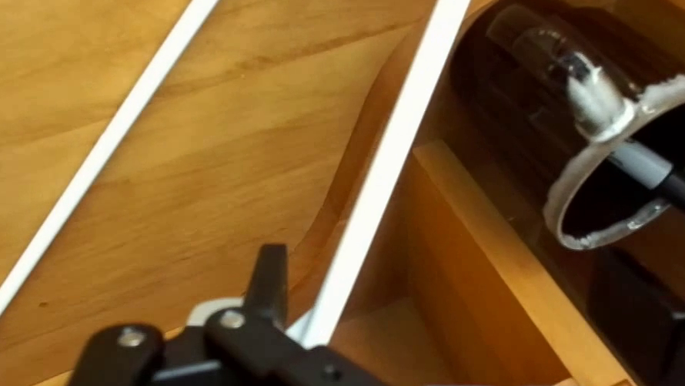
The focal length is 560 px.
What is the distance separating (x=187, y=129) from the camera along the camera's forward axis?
0.789ft

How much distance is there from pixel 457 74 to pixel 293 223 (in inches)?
4.74

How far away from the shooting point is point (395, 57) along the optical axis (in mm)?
255

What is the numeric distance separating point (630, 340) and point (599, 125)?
0.068m

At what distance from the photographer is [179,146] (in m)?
0.245

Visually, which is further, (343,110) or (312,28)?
(343,110)

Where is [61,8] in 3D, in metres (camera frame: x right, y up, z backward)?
(-0.094, 0.061, -0.187)

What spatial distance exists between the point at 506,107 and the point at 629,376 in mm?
108

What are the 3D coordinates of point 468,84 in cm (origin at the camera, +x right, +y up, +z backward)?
(5.2, 4.5, -23.6)

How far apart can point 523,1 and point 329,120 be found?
0.322 ft

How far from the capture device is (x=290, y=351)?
0.098m

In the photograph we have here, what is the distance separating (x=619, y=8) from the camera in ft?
0.871

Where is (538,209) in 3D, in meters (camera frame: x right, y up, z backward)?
(0.072, -0.006, -0.211)

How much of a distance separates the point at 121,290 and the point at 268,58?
0.492ft

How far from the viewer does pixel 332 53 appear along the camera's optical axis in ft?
0.800

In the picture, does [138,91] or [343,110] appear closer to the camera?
[138,91]

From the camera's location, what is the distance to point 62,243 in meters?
0.256

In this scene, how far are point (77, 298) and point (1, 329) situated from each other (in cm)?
3.9

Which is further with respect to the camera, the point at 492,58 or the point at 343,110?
the point at 343,110

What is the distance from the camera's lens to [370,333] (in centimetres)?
36.8

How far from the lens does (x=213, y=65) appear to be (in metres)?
0.225

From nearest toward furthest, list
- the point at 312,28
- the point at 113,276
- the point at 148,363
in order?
the point at 148,363 → the point at 312,28 → the point at 113,276

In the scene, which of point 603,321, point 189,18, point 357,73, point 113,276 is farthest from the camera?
point 113,276
